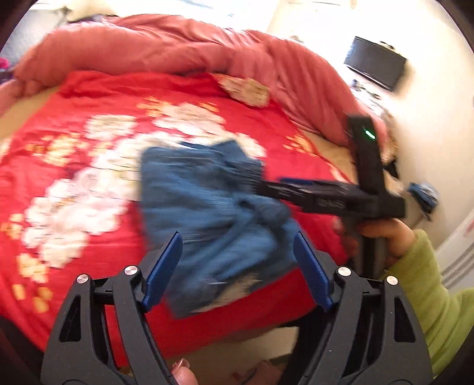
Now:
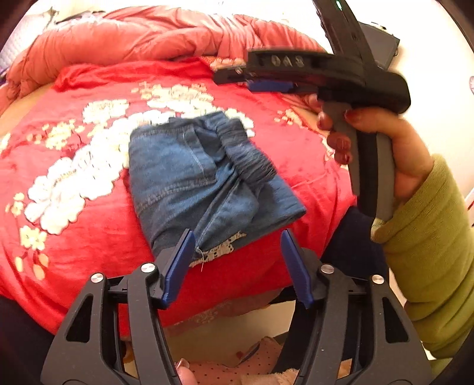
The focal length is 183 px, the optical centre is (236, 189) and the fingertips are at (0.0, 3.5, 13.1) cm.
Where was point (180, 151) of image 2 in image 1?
[194, 185]
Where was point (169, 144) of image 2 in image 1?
[183, 176]
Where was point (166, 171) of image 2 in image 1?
[179, 207]
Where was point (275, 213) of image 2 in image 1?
[287, 256]
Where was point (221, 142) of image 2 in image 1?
[238, 180]
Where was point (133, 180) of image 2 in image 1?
[142, 214]
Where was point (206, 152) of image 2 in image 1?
[222, 189]
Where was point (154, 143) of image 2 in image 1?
[167, 172]
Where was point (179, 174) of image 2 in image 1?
[193, 213]
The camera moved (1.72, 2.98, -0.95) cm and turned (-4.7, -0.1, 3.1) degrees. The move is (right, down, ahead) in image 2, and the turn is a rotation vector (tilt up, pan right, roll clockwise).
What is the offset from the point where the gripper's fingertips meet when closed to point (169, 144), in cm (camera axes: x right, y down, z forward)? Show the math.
Same point in image 1: (183, 176)
Lens distortion: too large to triangulate
Depth by eye ≈ 19.1 cm
Right of the camera ≈ -7.5 cm
Down from the camera ≈ -5.0 cm
Offset = (right, down, depth) − fingertips = (-7.5, -5.0, 19.1) − (0.0, 3.5, 13.1) = (-7.5, -8.5, 6.0) cm
Would closing now pinch that exact spot? no
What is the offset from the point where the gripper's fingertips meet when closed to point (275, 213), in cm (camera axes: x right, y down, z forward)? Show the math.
Same point in image 1: (287, 256)
Lens distortion: too large to triangulate
Depth by eye ≈ 19.8 cm
Right of the camera = (x − centre x) × depth / focal length = (275 − 236) × 19.8 / 183 = 4.2 cm
Down from the camera = (y − centre y) × depth / focal length = (213 − 189) × 19.8 / 183 = 2.6 cm
Offset = (right, down, depth) − fingertips = (4.2, 2.6, 19.8) − (0.0, 3.5, 13.1) = (4.2, -0.9, 6.7) cm
Would closing now pinch that exact spot? no
